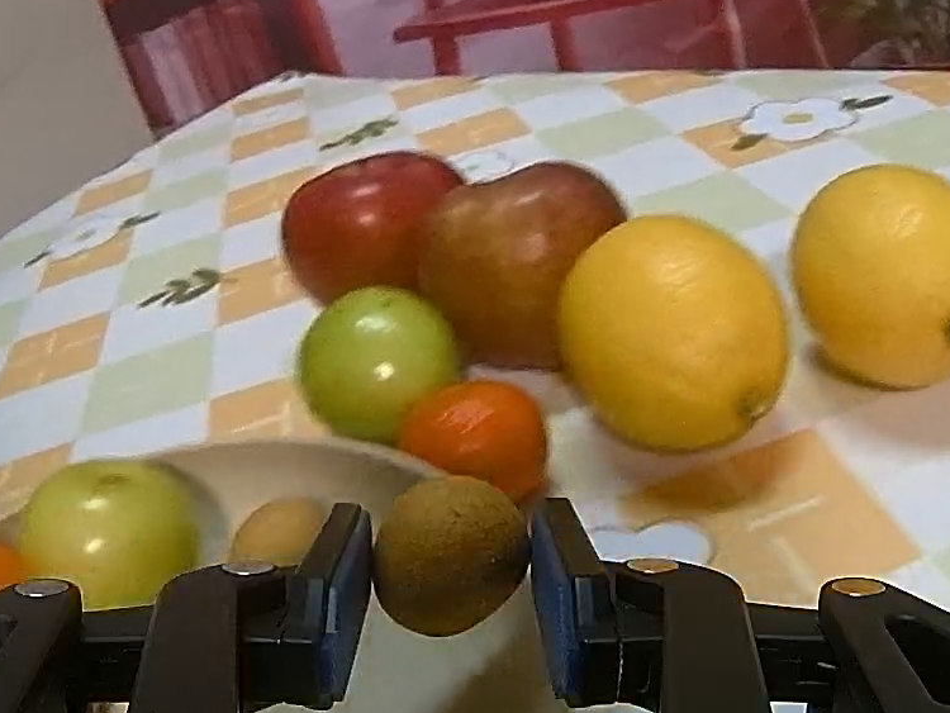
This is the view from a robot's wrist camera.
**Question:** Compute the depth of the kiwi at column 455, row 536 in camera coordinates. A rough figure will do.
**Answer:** Maybe 14 cm.

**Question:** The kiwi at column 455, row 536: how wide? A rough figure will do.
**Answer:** I'd estimate 2 cm.

